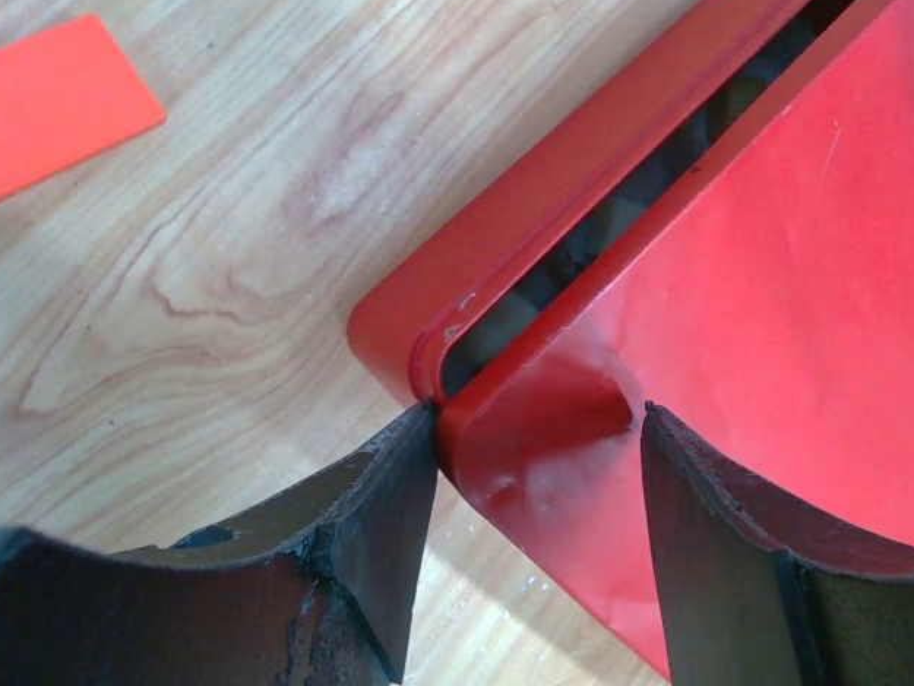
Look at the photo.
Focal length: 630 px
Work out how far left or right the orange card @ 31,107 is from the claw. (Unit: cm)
10.9 to the left
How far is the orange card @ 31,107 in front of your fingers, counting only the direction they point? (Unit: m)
0.043
